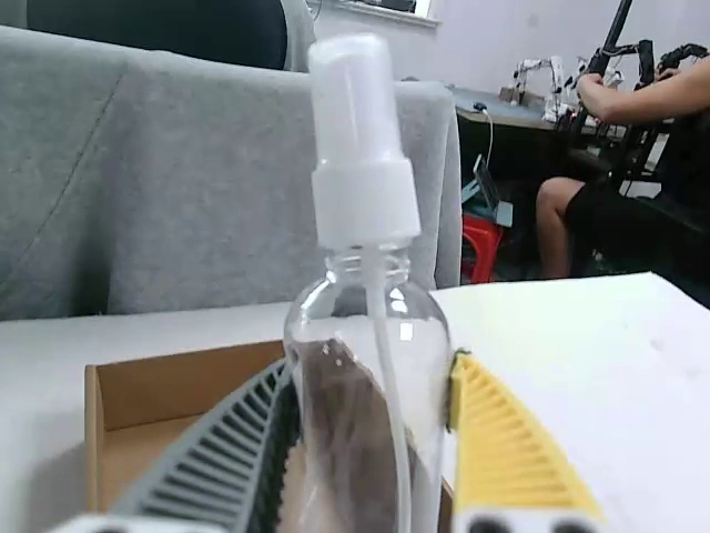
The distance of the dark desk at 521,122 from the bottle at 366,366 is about 1.895 m.
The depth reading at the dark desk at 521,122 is 1.823 m.
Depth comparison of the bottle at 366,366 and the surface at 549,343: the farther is the surface at 549,343.
